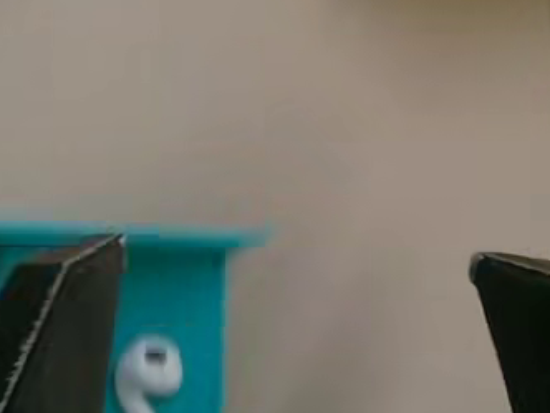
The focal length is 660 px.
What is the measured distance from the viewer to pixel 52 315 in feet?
0.225

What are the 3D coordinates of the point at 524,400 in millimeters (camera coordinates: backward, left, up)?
(-87, -33, -26)

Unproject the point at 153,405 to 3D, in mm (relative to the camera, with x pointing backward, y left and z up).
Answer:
(-153, 29, -47)

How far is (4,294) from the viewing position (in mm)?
71

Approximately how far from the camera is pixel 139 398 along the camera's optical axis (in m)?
0.150

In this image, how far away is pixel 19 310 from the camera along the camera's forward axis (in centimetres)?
6.8

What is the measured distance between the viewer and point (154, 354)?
0.503ft

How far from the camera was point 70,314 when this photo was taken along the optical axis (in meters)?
0.073

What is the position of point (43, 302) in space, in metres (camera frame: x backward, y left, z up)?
(-0.070, 0.025, -0.010)

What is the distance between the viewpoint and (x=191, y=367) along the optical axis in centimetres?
15.8

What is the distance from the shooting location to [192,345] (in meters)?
0.159

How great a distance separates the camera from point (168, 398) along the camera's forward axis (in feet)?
0.506
